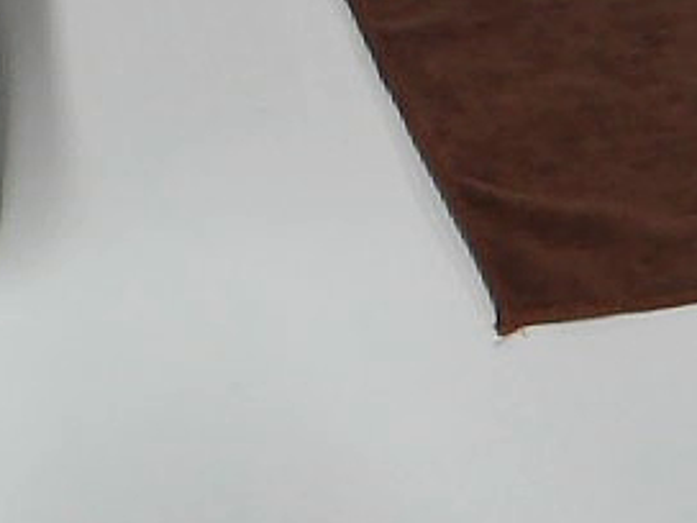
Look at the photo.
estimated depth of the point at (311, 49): 57.3 cm
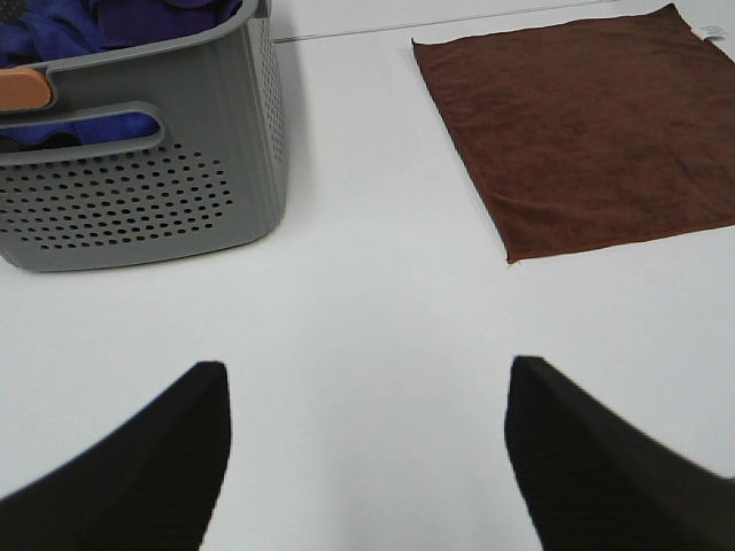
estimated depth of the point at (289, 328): 42.7 cm
